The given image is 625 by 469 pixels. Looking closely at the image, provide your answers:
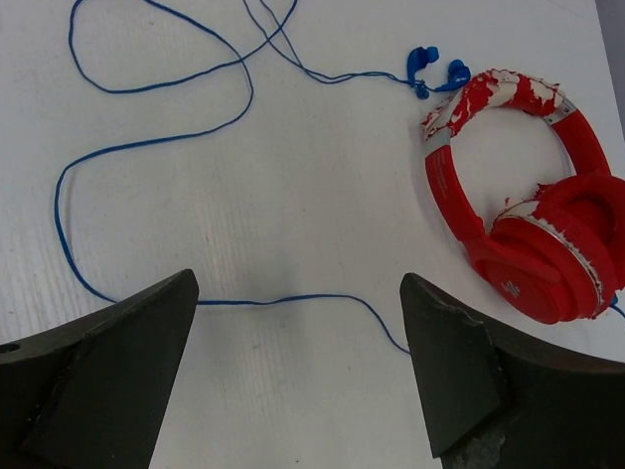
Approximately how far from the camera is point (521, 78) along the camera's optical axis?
0.979ft

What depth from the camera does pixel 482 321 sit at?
0.098 meters

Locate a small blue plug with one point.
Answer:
[415,66]

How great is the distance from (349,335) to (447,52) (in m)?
0.238

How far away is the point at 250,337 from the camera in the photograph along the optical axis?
9.97 inches

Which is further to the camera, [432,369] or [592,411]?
[432,369]

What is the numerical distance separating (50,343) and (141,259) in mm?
166

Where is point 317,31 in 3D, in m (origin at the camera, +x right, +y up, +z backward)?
(0.004, 0.148, -0.283)

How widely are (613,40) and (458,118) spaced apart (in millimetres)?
233

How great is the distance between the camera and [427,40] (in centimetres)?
31.1

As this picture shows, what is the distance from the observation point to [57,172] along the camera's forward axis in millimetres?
227

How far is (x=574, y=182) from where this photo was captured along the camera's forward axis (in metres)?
0.299

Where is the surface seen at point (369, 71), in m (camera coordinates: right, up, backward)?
(0.043, 0.123, -0.293)

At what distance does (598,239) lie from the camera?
9.71 inches

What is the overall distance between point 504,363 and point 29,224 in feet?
0.819

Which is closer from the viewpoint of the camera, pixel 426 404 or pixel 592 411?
pixel 592 411

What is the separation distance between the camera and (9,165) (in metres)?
0.221

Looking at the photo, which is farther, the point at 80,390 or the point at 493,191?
the point at 493,191
